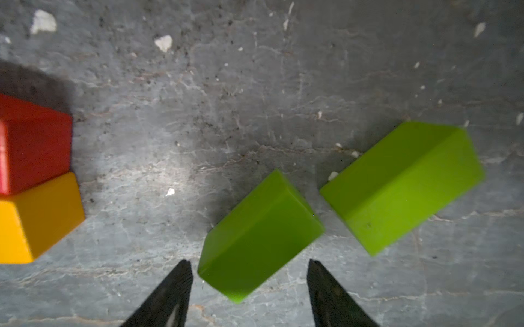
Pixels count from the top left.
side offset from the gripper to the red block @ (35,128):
93 mm left
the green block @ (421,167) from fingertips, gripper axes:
73 mm right; 51 mm up; 9 mm forward
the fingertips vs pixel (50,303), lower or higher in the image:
Higher
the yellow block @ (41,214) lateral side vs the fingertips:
Left
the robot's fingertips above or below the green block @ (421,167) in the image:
Below
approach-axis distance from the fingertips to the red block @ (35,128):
12 mm
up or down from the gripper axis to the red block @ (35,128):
Up
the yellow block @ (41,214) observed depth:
84 mm
